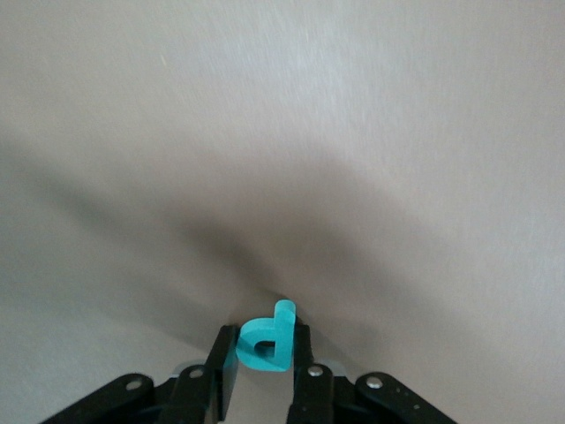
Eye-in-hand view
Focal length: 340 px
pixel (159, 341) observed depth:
158mm
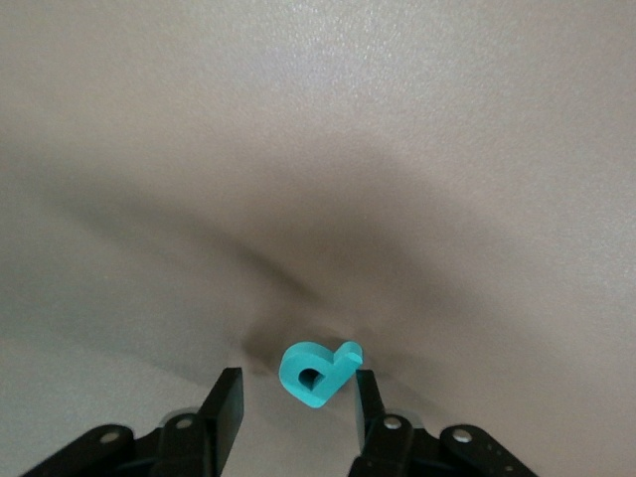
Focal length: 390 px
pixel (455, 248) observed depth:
143mm
